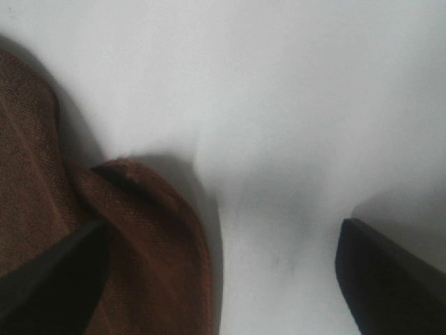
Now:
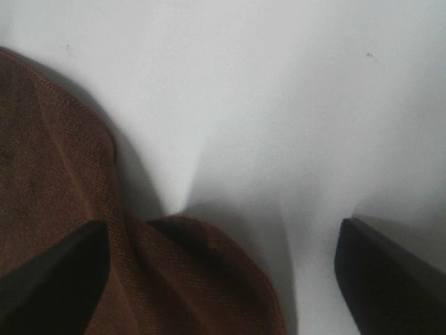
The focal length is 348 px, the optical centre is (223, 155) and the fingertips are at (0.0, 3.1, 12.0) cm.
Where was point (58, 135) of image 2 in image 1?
[0, 91]
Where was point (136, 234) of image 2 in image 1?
[75, 177]
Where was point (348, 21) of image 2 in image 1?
out of view
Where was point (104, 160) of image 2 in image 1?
[41, 111]
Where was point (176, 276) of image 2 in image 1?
[118, 216]
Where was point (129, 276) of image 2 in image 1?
[68, 213]
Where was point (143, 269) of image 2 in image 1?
[84, 208]
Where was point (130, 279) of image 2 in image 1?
[69, 216]
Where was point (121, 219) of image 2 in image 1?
[59, 163]
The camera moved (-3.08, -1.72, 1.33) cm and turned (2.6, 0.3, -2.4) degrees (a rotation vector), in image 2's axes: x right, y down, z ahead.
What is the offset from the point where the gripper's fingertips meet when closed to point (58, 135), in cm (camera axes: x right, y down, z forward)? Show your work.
In image 1: (0, 91)
Lens distortion: small
Corrected for the turn = (0, 91) rotated by (-2.6, -0.3, 2.4) degrees = (2, 98)
Disparity in x = 2 - 58 = -56 px
Pixels from centre = 2 - 223 = -221 px
Depth = (focal length * move right - pixels from centre * move ahead) / disparity = (348 * (-3.08) - (-221) * 1.33) / (-56) = (-1071.84 - (-293.93)) / (-56) = -777.91 / (-56) = 13.9 cm
Right of the camera = (x - centre x) * depth / focal length = (58 - 223) * 13.9 / 348 = -6.6 cm
Down from the camera = (y - centre y) * depth / focal length = (135 - 155) * 13.9 / 348 = -0.8 cm
From the fingertips = (right, down, depth) - fingertips = (-6.6, -0.8, 13.9) - (0.0, 3.1, 12.0) = (-6.6, -3.9, 1.9) cm
If I closed now, would that point be between the fingertips? no
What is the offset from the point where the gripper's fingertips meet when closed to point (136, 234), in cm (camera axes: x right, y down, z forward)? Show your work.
In image 1: (75, 177)
Lens distortion: small
Corrected for the turn = (75, 177) rotated by (-2.6, -0.3, 2.4) degrees = (71, 187)
Disparity in x = 71 - 136 = -65 px
Pixels from centre = 71 - 223 = -152 px
Depth = (focal length * move right - pixels from centre * move ahead) / disparity = (348 * (-3.08) - (-152) * 1.33) / (-65) = (-1071.84 - (-202.16)) / (-65) = -869.68 / (-65) = 13.4 cm
Right of the camera = (x - centre x) * depth / focal length = (136 - 223) * 13.4 / 348 = -3.4 cm
Down from the camera = (y - centre y) * depth / focal length = (234 - 155) * 13.4 / 348 = 3.0 cm
From the fingertips = (right, down, depth) - fingertips = (-3.4, 3.0, 13.4) - (0.0, 3.1, 12.0) = (-3.4, -0.1, 1.4) cm
If I closed now, would that point be between the fingertips? maybe
